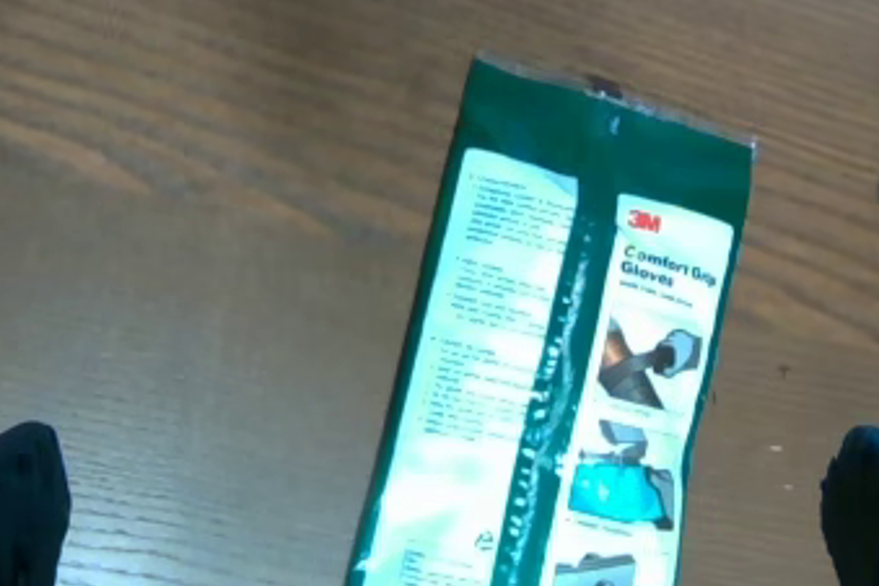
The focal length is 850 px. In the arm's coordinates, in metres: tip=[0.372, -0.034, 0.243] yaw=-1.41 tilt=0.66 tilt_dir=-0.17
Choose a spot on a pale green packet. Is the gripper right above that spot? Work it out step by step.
Pale green packet: pixel (532, 462)
Spot straight below the gripper: (279, 358)
Gap right in the picture: about 0.103 m
Gap up in the picture: about -0.041 m
Picture right, in the arm's axes = (cos(yaw), sin(yaw)) = (cos(-1.41), sin(-1.41)) = (0.160, -0.987)
Picture up, in the arm's axes = (-sin(yaw), cos(yaw)) = (0.987, 0.160)
Move = gap right * picture right + gap up * picture up = 0.103 * (0.160, -0.987) + (-0.041) * (0.987, 0.160) = (-0.024, -0.108) m
Target = tip + move = (0.372, -0.034) + (-0.024, -0.108) = (0.348, -0.142) m
Distance to move = sqrt((-0.024)^2 + (-0.108)^2) = 0.111 m
Lined up (within 0.02 m)? 0.111 >= 0.02, so no
